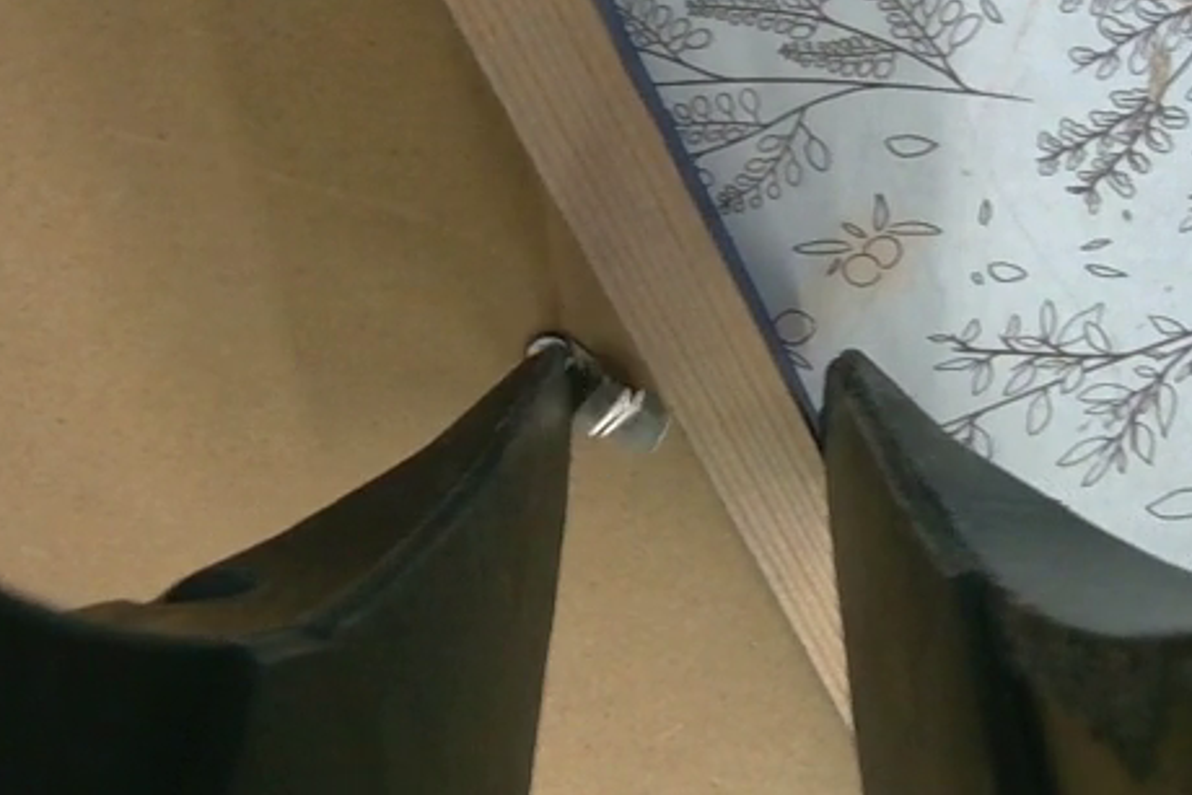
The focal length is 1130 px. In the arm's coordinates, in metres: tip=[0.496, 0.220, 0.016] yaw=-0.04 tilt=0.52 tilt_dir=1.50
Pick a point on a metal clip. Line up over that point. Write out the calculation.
Metal clip: pixel (623, 415)
Where the gripper would land: (693, 357)
Gap right in the picture ≈ -0.011 m
Gap up in the picture ≈ -0.009 m
Picture right, in the arm's axes = (cos(yaw), sin(yaw)) = (cos(-0.04), sin(-0.04)) = (0.999, -0.040)
Picture up, in the arm's axes = (-sin(yaw), cos(yaw)) = (0.040, 0.999)
Move = gap right × picture right + gap up × picture up = -0.011 × (0.999, -0.040) + (-0.009) × (0.040, 0.999) = (-0.011, -0.009) m
Goal = tip + move = (0.496, 0.220) + (-0.011, -0.009) = (0.485, 0.211) m
Length of the move = √((-0.011)² + (-0.009)²) = 0.014 m
Lined up already (within 0.02 m)? 0.014 < 0.02, so yes
